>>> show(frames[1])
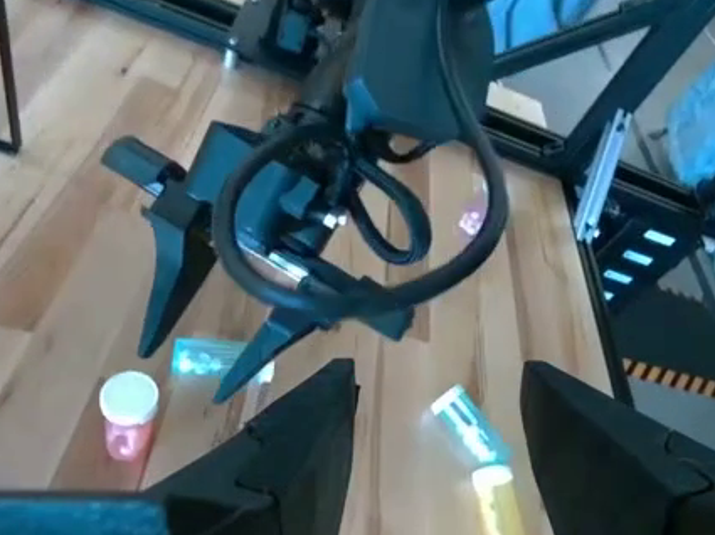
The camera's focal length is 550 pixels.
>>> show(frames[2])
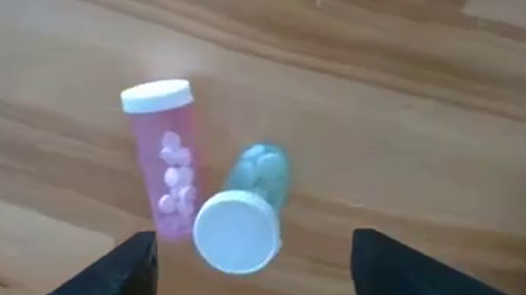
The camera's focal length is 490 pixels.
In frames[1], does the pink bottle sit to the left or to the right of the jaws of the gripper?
left
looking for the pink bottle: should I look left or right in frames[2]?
left
